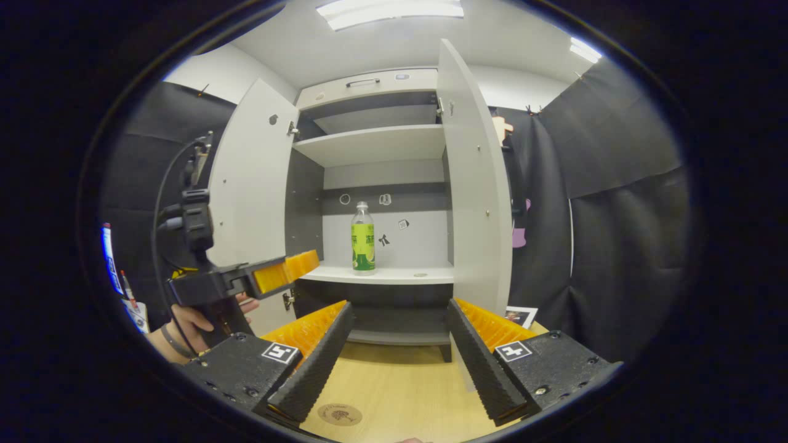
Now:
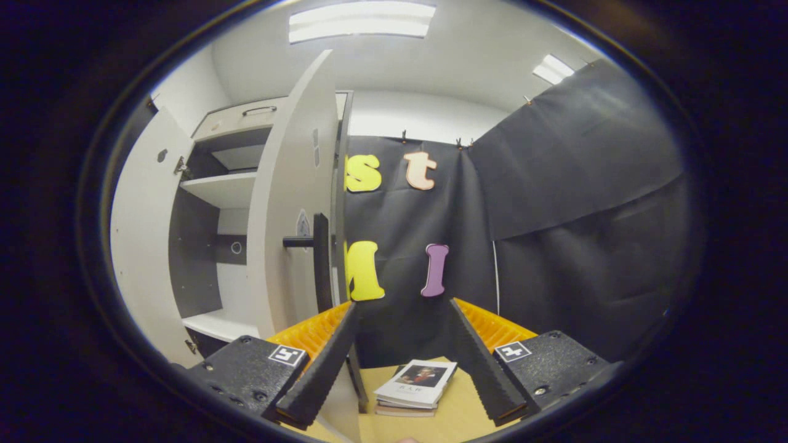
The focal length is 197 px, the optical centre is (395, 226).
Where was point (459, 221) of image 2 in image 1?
[539, 179]
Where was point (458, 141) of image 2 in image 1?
[528, 108]
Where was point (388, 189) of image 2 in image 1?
hidden
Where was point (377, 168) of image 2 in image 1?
hidden
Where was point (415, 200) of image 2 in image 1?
hidden
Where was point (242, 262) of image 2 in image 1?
[351, 211]
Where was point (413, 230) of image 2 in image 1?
hidden
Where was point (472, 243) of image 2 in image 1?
[551, 200]
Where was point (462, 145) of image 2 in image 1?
[532, 111]
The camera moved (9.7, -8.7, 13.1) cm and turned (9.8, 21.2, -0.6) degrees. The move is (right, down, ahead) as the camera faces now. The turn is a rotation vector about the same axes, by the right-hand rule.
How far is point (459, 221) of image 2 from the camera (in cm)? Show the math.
Match in image 1: (539, 179)
Lens distortion: too large to triangulate
Depth by eye ≈ 99.3 cm
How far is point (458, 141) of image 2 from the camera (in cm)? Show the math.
Match in image 1: (528, 108)
Lens distortion: too large to triangulate
Depth by eye ≈ 121.6 cm
